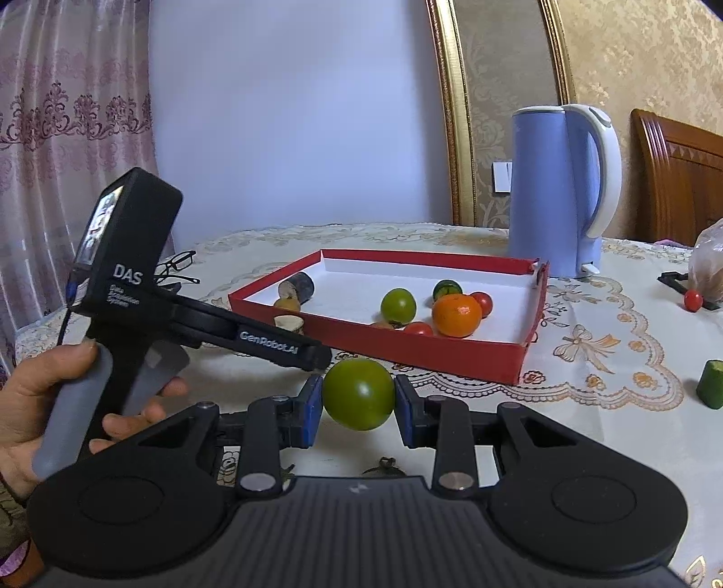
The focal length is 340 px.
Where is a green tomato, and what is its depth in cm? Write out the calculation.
Position in the image: (359, 394)
Edges: (359, 358), (359, 431)
Span in the image = 431 - 358 = 73 px
Real span ≈ 3.0 cm
Depth = focal length · real span / span in the image = 340 · 3.0 / 73 = 14.0 cm
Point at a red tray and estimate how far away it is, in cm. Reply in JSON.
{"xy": [397, 348], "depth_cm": 26.4}
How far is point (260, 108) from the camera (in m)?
1.065
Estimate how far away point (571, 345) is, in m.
0.253
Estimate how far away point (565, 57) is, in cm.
65.1
